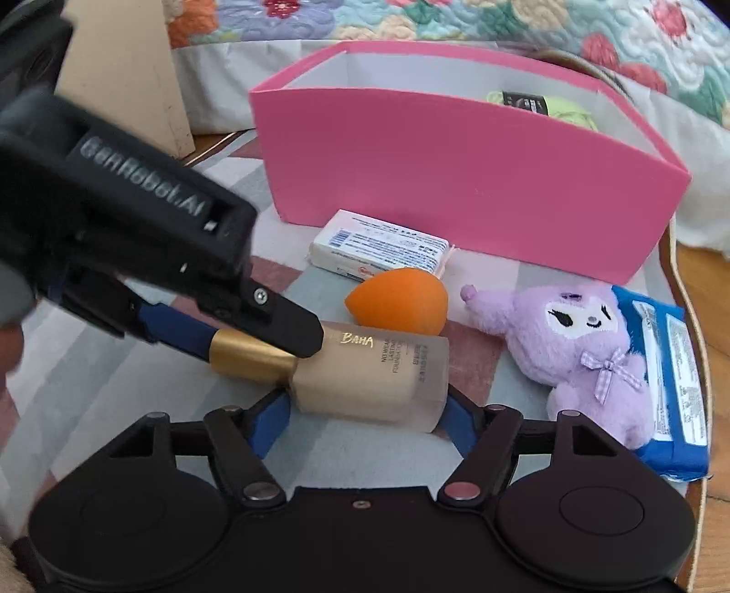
From where this photo was taken, how far away is point (299, 207)?
[A] 239 mm [B] 345 mm
Answer: A
Pick the farther one: point (385, 371) or point (268, 119).
[A] point (385, 371) [B] point (268, 119)
Answer: B
For this image, determine the depth of point (533, 65).
[A] 93 mm [B] 253 mm [C] 154 mm
Answer: B
Point (386, 343) vs point (324, 132): is the first one farther from the camera?
[A] No [B] Yes
Answer: A
Distance of point (331, 372) from the lens?
[A] 193 mm [B] 118 mm [C] 516 mm [D] 316 mm
Answer: B
